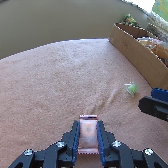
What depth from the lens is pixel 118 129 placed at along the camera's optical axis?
0.405 ft

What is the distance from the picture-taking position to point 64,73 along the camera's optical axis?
0.589ft

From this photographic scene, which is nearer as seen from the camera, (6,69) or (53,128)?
(53,128)

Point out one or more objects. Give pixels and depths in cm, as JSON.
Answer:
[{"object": "pink blanket", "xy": [30, 88], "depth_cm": 14.8}, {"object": "pink wrapped snack", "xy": [88, 133], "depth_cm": 10.6}]

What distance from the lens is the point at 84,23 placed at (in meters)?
0.635

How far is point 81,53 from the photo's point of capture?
22.7cm

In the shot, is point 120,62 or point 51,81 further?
point 120,62

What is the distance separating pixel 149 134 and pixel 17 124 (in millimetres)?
181

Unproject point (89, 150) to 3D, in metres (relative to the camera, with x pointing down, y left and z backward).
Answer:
(0.067, -0.005, -0.092)

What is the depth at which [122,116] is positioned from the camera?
0.138 meters

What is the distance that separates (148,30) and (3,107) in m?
1.348

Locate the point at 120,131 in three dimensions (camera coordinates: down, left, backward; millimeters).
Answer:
(60, -48, -122)

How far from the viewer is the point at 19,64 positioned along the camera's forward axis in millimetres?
182

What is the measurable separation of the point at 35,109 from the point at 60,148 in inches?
3.01

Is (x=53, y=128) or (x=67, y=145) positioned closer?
(x=67, y=145)

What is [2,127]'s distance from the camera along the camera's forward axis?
0.100m

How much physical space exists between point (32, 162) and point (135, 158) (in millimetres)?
76

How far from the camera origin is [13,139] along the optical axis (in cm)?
9.4
